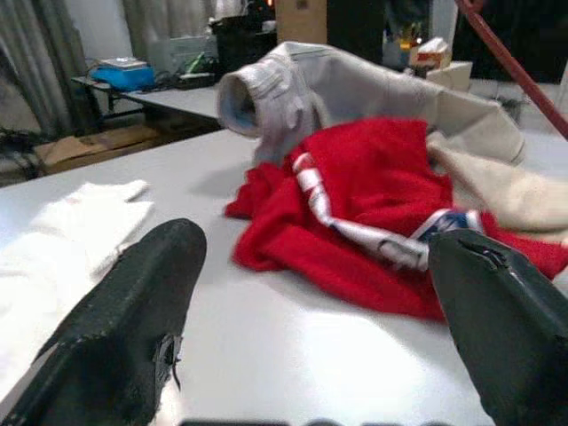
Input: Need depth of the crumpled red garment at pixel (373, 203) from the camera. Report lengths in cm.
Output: About 34.4 centimeters
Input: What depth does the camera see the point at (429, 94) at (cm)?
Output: About 42.8 centimeters
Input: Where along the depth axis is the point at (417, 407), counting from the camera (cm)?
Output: About 22.1 centimeters
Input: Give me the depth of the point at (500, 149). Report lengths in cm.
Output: About 49.4 centimeters
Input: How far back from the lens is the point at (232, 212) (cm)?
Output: About 44.5 centimeters
